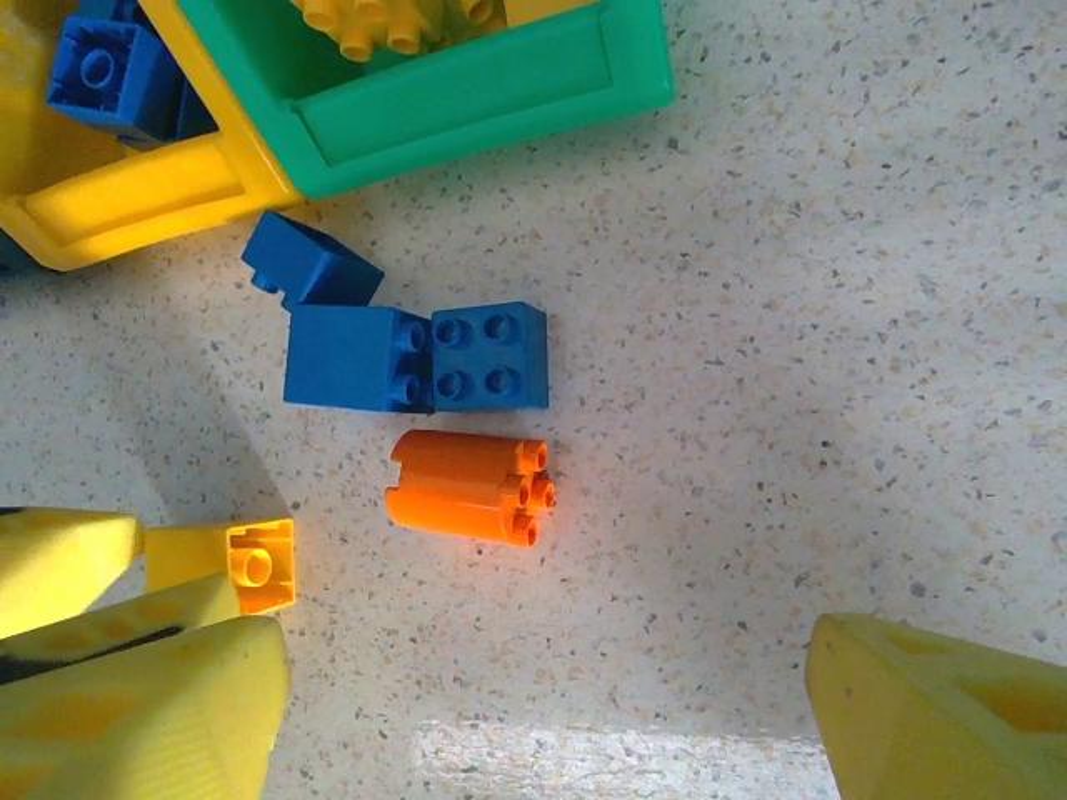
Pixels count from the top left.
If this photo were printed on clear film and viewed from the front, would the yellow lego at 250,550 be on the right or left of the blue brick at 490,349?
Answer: left
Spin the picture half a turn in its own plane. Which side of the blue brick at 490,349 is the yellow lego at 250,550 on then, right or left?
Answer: right
